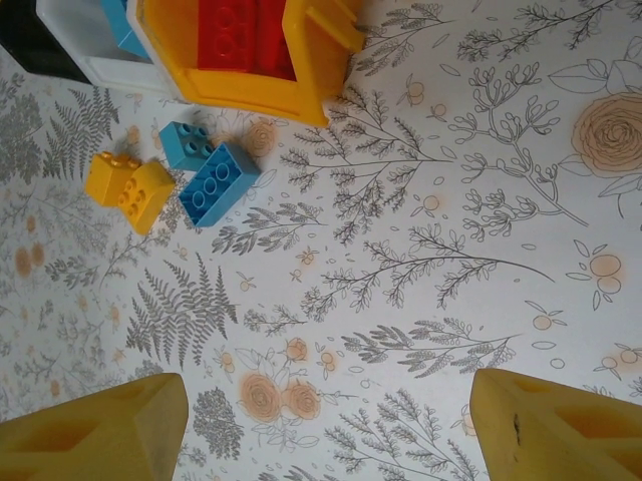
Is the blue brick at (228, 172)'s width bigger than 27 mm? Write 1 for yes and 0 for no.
1
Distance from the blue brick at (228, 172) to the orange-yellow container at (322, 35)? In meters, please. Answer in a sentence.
The estimated distance from the blue brick at (228, 172) to the orange-yellow container at (322, 35) is 0.120 m.
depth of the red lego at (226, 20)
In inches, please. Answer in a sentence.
The red lego at (226, 20) has a depth from the camera of 9.4 in.
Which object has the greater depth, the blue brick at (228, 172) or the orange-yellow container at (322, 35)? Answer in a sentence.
Comparing the orange-yellow container at (322, 35) and the blue brick at (228, 172), the more distant object is the blue brick.
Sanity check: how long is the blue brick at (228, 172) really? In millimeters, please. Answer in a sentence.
Along its longest axis, the blue brick at (228, 172) measures 68 mm.
